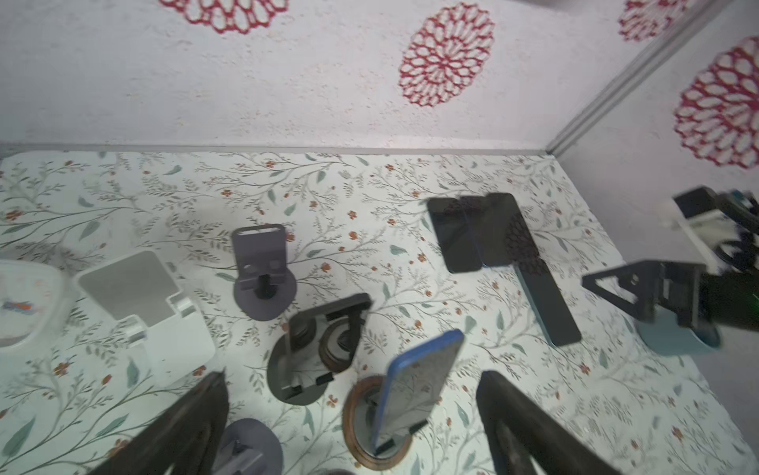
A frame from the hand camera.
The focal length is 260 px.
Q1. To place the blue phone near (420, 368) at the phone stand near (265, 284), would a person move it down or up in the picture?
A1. up

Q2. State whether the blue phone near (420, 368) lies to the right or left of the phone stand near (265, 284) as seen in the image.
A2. right

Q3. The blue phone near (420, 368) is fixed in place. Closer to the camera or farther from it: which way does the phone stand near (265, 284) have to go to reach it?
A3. closer

